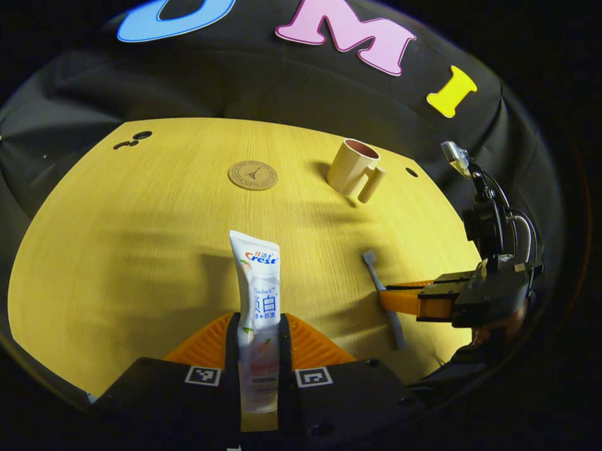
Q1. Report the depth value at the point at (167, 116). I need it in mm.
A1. The camera is 417 mm from the point at (167, 116).

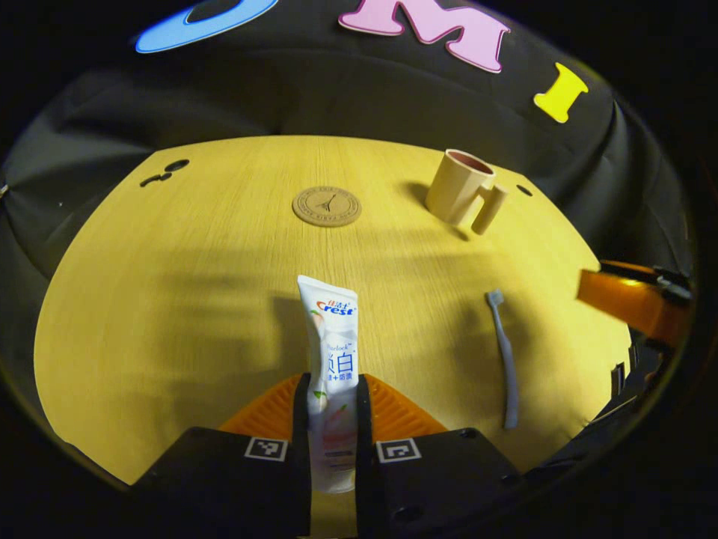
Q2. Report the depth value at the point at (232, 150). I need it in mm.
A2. The camera is 378 mm from the point at (232, 150).

